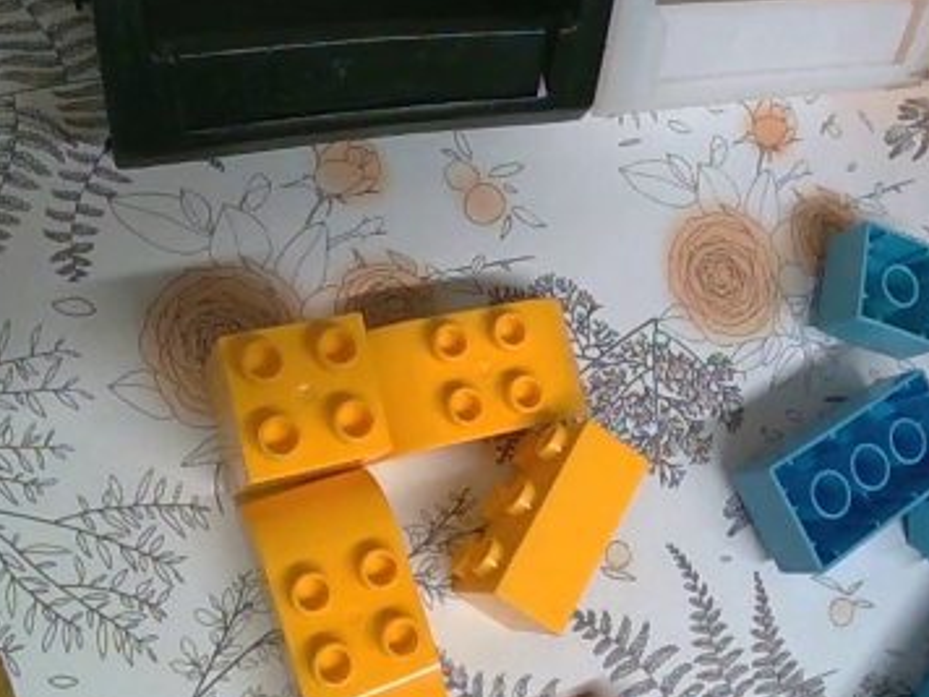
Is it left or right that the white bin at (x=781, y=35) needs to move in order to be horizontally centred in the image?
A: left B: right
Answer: A
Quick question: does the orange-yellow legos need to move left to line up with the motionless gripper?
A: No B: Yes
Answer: A
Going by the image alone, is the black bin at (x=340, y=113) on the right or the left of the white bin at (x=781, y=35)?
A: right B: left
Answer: B
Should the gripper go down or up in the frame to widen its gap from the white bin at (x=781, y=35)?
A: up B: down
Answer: B
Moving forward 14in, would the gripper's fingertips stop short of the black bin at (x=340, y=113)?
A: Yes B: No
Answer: B
